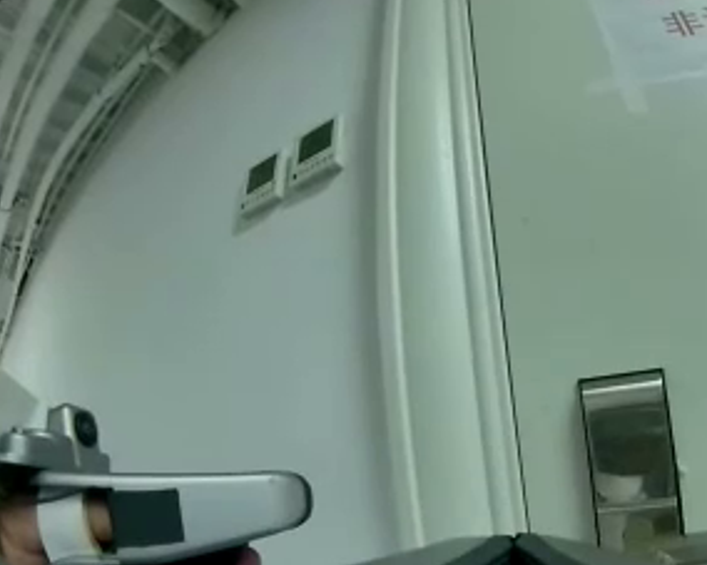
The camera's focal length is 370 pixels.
Query: Measure how much further back point (192, 175) is relative to point (257, 379). Measure in m. Number only.
Result: 0.316
Query: Measure how much further back point (362, 292) is relative to point (688, 242). Measure in m. Number only.
Result: 0.203
Query: Measure how much further back point (504, 260) is relative to point (182, 528). Measure in m. Number only.
Result: 0.203
